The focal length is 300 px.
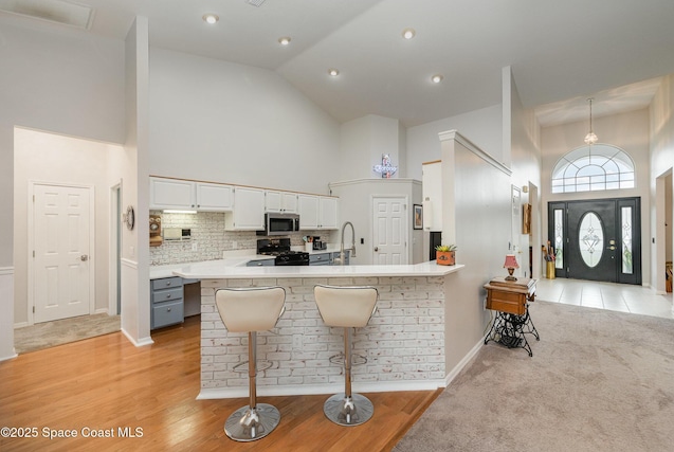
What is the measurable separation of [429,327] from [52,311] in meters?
5.30

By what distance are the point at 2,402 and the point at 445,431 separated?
3456 millimetres

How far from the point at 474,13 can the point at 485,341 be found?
4188mm

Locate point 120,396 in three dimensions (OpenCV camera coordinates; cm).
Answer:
(-182, 143, 249)

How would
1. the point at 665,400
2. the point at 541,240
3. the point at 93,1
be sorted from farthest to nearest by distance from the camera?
the point at 541,240 → the point at 93,1 → the point at 665,400

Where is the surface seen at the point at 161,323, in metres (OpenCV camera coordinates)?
(-2.26, 1.25, 3.81)

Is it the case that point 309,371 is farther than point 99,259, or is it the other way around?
point 99,259

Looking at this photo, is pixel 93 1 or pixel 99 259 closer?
pixel 93 1

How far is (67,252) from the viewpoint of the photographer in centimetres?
451

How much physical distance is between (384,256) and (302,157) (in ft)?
9.01

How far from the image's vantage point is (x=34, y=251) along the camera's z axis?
13.9 feet

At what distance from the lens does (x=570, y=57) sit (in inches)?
173

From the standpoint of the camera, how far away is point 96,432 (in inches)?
81.0

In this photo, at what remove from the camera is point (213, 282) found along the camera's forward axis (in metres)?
2.44

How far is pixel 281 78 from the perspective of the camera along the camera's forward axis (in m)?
5.88

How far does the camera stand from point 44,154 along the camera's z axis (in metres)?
4.34

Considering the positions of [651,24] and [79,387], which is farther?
[651,24]

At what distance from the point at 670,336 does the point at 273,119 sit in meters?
6.79

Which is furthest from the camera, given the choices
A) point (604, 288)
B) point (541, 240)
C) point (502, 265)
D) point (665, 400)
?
point (541, 240)

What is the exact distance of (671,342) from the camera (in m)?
3.58

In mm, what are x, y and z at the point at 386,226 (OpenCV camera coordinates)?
(1069, 0, 6349)

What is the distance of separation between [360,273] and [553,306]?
4.74 metres

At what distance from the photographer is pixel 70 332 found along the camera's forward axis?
390 centimetres
